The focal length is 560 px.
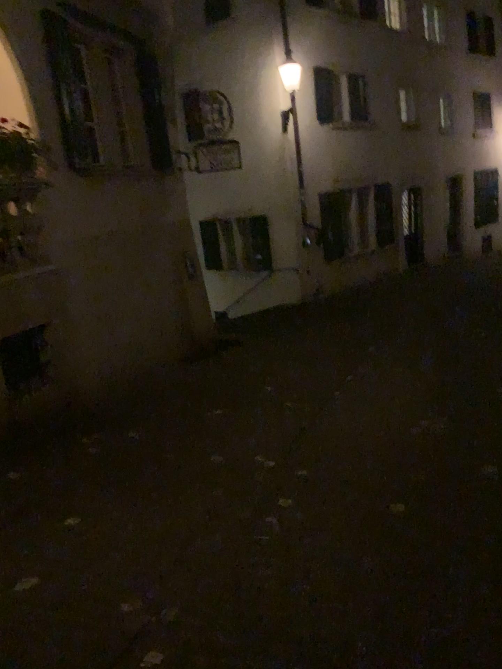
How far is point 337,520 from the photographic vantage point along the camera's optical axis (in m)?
3.25

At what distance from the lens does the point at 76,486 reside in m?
3.96

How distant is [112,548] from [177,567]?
44 centimetres

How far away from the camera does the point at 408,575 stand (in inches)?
103

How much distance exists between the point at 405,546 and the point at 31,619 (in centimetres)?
184

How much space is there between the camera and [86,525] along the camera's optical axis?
3.39 metres

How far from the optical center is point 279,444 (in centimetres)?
462

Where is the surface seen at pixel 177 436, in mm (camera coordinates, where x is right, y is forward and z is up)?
(-636, 4926, -966)

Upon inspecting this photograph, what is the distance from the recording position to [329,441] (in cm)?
459

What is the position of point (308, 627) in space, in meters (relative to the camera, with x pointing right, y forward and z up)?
(0.24, 2.33, -1.25)

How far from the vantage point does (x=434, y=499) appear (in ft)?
11.1

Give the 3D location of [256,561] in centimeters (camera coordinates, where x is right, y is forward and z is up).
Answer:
(3, 288, -121)

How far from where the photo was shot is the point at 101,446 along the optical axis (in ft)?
15.5

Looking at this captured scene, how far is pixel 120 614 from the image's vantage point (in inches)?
100.0

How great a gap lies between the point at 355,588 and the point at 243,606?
522 mm
